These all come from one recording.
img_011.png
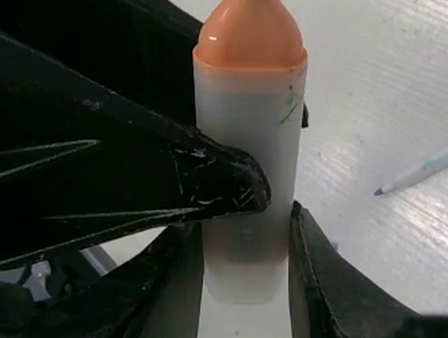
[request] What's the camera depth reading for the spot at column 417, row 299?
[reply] 33.6 cm
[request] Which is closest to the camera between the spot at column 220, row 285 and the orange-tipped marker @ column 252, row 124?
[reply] the orange-tipped marker @ column 252, row 124
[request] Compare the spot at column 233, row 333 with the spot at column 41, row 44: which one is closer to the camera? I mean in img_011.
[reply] the spot at column 41, row 44
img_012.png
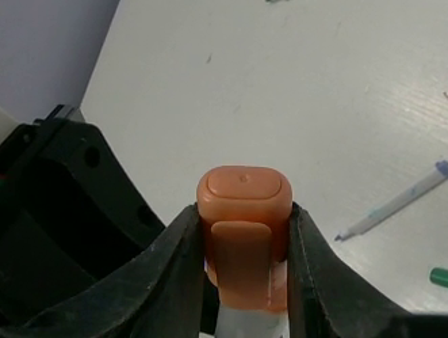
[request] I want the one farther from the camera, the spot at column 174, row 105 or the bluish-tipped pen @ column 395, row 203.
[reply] the spot at column 174, row 105
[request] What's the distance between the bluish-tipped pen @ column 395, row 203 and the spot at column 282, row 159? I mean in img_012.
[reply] 12.8 cm
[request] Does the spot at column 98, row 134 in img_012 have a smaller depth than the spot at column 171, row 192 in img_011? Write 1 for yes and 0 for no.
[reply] 0
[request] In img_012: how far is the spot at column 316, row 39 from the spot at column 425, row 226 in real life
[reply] 20.3 cm
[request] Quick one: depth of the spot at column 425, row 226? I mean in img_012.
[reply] 39.5 cm
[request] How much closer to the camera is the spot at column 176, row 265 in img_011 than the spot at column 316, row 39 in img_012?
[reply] 38.8 cm
